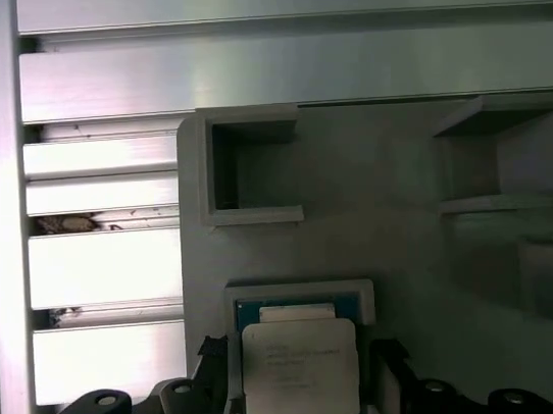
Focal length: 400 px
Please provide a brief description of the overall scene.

A grey fixture with raised, bracket-shaped holders rests on slotted metal. Near the bottom of the view, a flat, silvery component with faint markings and a blue-green edge sits in one of the holders, between dark gripper parts.

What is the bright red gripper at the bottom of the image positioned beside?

The gripper is black, not red; it is beside a silvery component.

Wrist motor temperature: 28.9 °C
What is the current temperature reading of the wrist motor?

28.9 °C

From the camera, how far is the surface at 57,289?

The surface at 57,289 lies at roughly 17.1 centimetres from the camera.

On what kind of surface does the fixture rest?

It rests on a slotted, silver-coloured metal surface.

